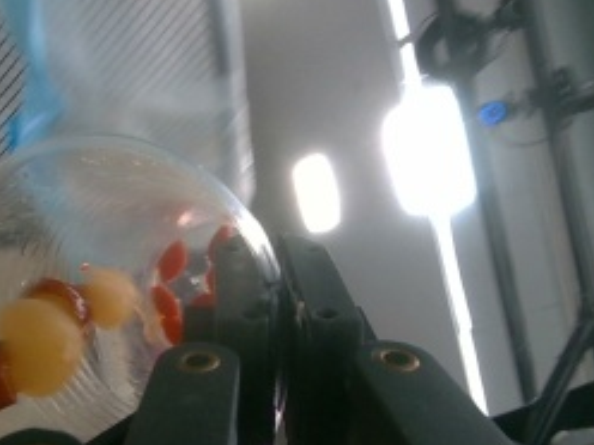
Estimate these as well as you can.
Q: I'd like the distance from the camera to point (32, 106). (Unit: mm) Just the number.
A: 152
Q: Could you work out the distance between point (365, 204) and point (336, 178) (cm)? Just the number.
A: 21.1
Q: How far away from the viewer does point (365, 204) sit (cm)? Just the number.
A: 287.0
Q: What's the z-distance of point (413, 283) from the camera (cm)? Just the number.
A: 281.9
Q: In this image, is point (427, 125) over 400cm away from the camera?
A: no
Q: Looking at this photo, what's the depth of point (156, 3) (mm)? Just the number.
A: 170
